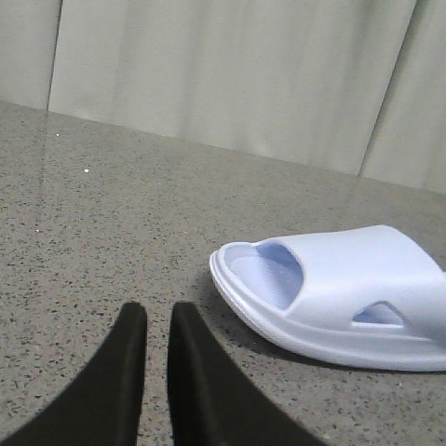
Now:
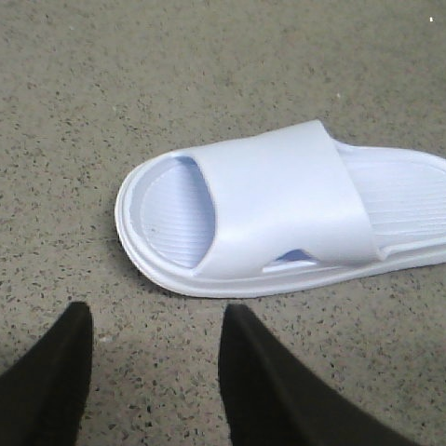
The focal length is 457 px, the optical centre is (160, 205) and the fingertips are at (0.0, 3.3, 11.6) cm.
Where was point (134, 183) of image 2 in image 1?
[225, 247]
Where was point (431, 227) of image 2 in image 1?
out of view
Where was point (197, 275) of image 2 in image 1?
[289, 315]
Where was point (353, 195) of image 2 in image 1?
[432, 267]
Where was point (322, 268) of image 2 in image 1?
[411, 337]
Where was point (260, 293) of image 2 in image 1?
[350, 359]
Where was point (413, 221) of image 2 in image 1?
out of view
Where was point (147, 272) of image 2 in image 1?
[242, 307]
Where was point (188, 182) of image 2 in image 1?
[270, 264]
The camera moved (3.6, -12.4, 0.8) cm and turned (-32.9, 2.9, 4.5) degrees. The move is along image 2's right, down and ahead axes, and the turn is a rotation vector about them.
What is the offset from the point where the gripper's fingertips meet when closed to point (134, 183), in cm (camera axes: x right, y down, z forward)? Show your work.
In image 1: (225, 247)
Lens distortion: small
Corrected for the turn = (225, 247) rotated by (32.9, -2.9, -4.5) degrees = (200, -39)
Shift in y = -39 - 183 = -222 px
Pixels from centre = -39 - 205 = -244 px
Depth = (focal length * move down - pixels from centre * move ahead) / shift = (457 * (-12.4) - (-244) * 0.8) / (-222) = (-5666.8 - (-195.2)) / (-222) = -5471.6 / (-222) = 24.6 cm
Right of the camera = (x - centre x) * depth / focal length = (134 - 160) * 24.6 / 457 = -1.4 cm
Down from the camera = (y - centre y) * depth / focal length = (183 - 205) * 24.6 / 457 = -1.2 cm
Offset = (right, down, depth) - fingertips = (-1.4, -1.2, 24.6) - (0.0, 3.3, 11.6) = (-1.4, -4.5, 13.0) cm
Would the fingertips close on that exact spot? no
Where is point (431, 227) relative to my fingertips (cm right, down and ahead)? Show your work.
In image 1: out of view, so can't triangulate
Estimated depth ≈ 25.7 cm
Right of the camera ≈ 15.0 cm
Down from the camera ≈ 1.3 cm
Offset = (right, down, depth) - fingertips = (15.0, 1.3, 25.7) - (0.0, 3.3, 11.6) = (15.0, -2.0, 14.1) cm
Would the fingertips close on that exact spot? no
